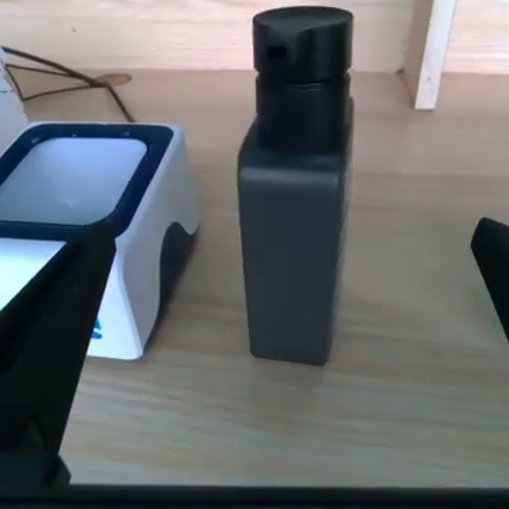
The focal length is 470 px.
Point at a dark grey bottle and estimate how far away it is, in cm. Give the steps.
Pixel: (297, 242)
Edge pixels: (237, 179), (346, 188)
Span in the image = √((346 - 237)² + (188 - 179)²) = 109 px
Physical span ≈ 3.4 cm
Depth = focal length · physical span / span in the image = 470 · 3.4 / 109 = 14.7 cm
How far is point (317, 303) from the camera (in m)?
0.177
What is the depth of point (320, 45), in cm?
12.9
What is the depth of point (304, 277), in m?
0.169
